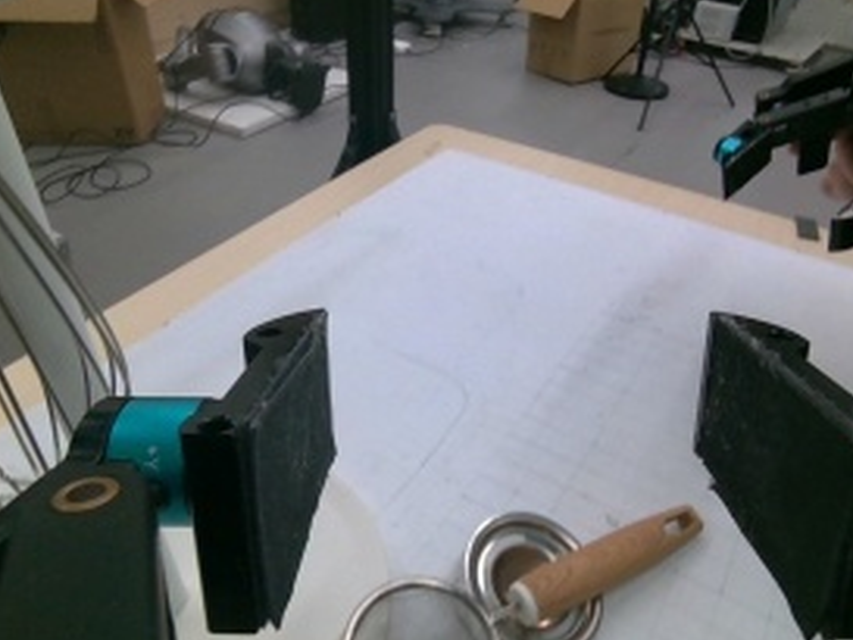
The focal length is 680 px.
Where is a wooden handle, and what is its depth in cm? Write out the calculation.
Pixel: (595, 569)
Endpoints: (594, 540), (616, 585)
Apparent span = √((616 − 594)² + (585 − 540)²) = 50 px
Physical span ≈ 2.3 cm
Depth = focal length × physical span / apparent span = 680 × 2.3 / 50 = 31.3 cm
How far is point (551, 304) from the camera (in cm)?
53.7
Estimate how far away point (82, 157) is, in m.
2.10
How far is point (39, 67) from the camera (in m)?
2.02
